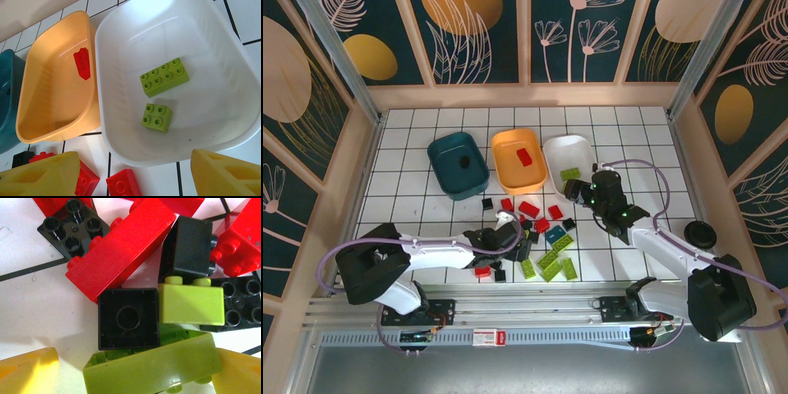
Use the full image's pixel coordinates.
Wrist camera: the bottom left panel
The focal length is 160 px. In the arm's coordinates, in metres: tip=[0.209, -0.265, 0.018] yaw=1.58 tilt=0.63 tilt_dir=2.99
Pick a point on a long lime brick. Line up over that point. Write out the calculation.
Long lime brick: pixel (155, 368)
Going straight down, the gripper lands at: (132, 355)
Error right in the picture ≈ 0.009 m
Error up in the picture ≈ -0.002 m
Picture right, in the arm's axes = (cos(yaw), sin(yaw)) = (cos(1.58), sin(1.58)) = (-0.009, 1.000)
Picture up, in the arm's axes = (-sin(yaw), cos(yaw)) = (-1.000, -0.009)
Move = error right · picture right + error up · picture up = 0.009 · (-0.009, 1.000) + (-0.002) · (-1.000, -0.009) = (0.002, 0.009) m
Target = tip + move = (0.209, -0.265) + (0.002, 0.009) = (0.211, -0.256) m
Length of the move = √(0.002² + 0.009²) = 0.009 m
Lined up already (within 0.02 m)? 0.009 < 0.02, so yes
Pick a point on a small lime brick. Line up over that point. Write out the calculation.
Small lime brick: pixel (192, 305)
Going straight down, the gripper lands at: (132, 355)
Error right in the picture ≈ 0.027 m
Error up in the picture ≈ 0.028 m
Picture right, in the arm's axes = (cos(yaw), sin(yaw)) = (cos(1.58), sin(1.58)) = (-0.009, 1.000)
Picture up, in the arm's axes = (-sin(yaw), cos(yaw)) = (-1.000, -0.009)
Move = error right · picture right + error up · picture up = 0.027 · (-0.009, 1.000) + 0.028 · (-1.000, -0.009) = (-0.028, 0.027) m
Target = tip + move = (0.209, -0.265) + (-0.028, 0.027) = (0.181, -0.238) m
Length of the move = √((-0.028)² + 0.027²) = 0.039 m
Lined up already (within 0.02 m)? 0.039 ≥ 0.02, so no
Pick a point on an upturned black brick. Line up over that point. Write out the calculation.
Upturned black brick: pixel (128, 318)
Going straight down, the gripper lands at: (132, 355)
Error right in the picture ≈ -0.003 m
Error up in the picture ≈ 0.021 m
Picture right, in the arm's axes = (cos(yaw), sin(yaw)) = (cos(1.58), sin(1.58)) = (-0.009, 1.000)
Picture up, in the arm's axes = (-sin(yaw), cos(yaw)) = (-1.000, -0.009)
Move = error right · picture right + error up · picture up = -0.003 · (-0.009, 1.000) + 0.021 · (-1.000, -0.009) = (-0.021, -0.003) m
Target = tip + move = (0.209, -0.265) + (-0.021, -0.003) = (0.188, -0.268) m
Length of the move = √((-0.021)² + (-0.003)²) = 0.021 m
Lined up already (within 0.02 m)? 0.021 ≥ 0.02, so no
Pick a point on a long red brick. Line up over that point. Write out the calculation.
Long red brick: pixel (122, 251)
Going straight down, the gripper lands at: (132, 355)
Error right in the picture ≈ -0.008 m
Error up in the picture ≈ 0.054 m
Picture right, in the arm's axes = (cos(yaw), sin(yaw)) = (cos(1.58), sin(1.58)) = (-0.009, 1.000)
Picture up, in the arm's axes = (-sin(yaw), cos(yaw)) = (-1.000, -0.009)
Move = error right · picture right + error up · picture up = -0.008 · (-0.009, 1.000) + 0.054 · (-1.000, -0.009) = (-0.054, -0.008) m
Target = tip + move = (0.209, -0.265) + (-0.054, -0.008) = (0.155, -0.273) m
Length of the move = √((-0.054)² + (-0.008)²) = 0.055 m
Lined up already (within 0.02 m)? 0.055 ≥ 0.02, so no
